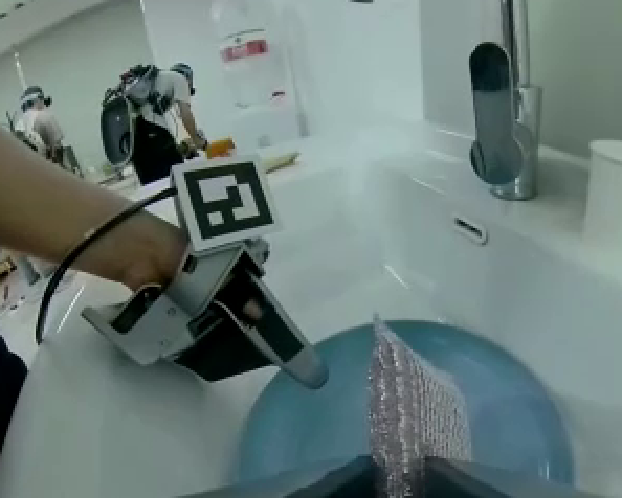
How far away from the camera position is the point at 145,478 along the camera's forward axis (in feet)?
0.77

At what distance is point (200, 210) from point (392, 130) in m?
0.44

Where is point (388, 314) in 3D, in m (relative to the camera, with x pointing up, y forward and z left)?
(-0.081, 0.376, -0.093)

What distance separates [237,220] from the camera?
221 millimetres

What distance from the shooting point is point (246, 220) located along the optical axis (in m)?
0.22

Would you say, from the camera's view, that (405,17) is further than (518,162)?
Yes

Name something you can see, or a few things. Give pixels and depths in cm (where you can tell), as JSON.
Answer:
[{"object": "silver mesh scrubber", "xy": [415, 476]}, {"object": "plate", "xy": [507, 390], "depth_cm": 21.4}]

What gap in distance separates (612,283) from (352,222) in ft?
1.34

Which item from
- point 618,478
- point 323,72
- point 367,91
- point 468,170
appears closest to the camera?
point 618,478

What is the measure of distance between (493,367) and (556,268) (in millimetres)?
109

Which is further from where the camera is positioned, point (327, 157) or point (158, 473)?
point (327, 157)

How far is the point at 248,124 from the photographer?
1408mm

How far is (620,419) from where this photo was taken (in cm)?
12.8

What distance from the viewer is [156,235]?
0.23 m

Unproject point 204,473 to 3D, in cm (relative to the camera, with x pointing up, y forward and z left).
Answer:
(-19.5, 25.0, 10.8)

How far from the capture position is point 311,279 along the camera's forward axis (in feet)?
1.54

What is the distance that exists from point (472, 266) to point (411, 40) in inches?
15.84

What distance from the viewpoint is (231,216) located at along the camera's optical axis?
0.22 meters
